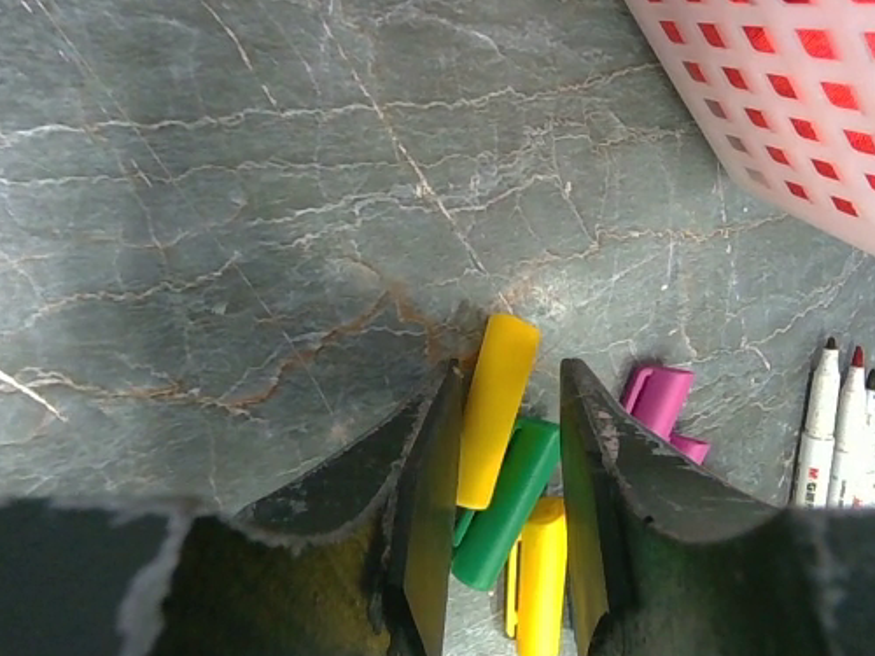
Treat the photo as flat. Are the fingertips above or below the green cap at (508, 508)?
above
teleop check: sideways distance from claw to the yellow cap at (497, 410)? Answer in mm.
2 mm to the left
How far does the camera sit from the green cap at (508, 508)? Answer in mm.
approximately 155 mm
